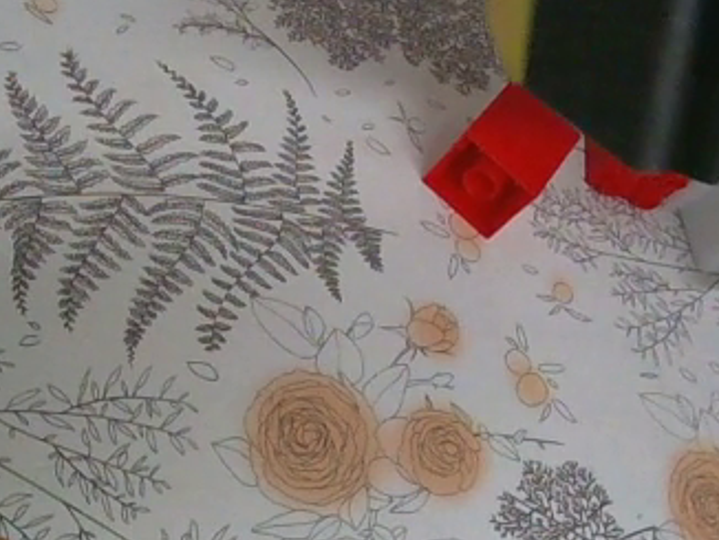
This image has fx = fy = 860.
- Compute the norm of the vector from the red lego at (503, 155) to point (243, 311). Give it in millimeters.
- Roughly 99 mm
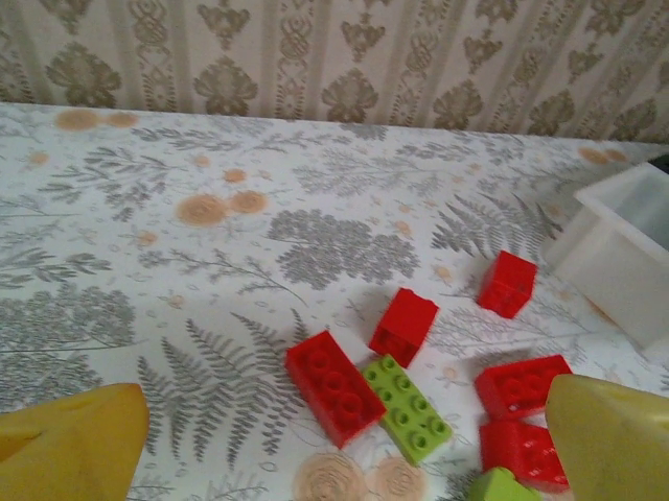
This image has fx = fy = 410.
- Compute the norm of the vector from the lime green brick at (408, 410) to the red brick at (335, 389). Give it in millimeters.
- Roughly 48 mm
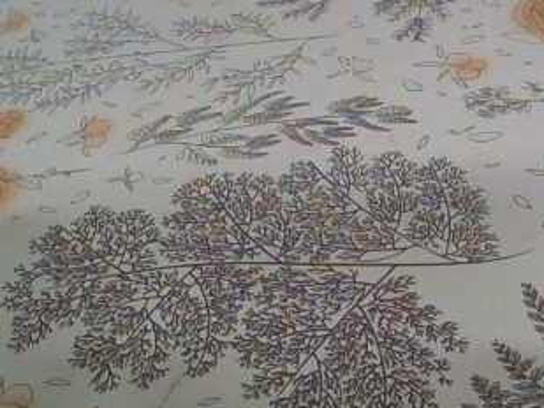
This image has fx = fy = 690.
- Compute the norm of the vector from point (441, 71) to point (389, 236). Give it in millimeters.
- Roughly 84 mm
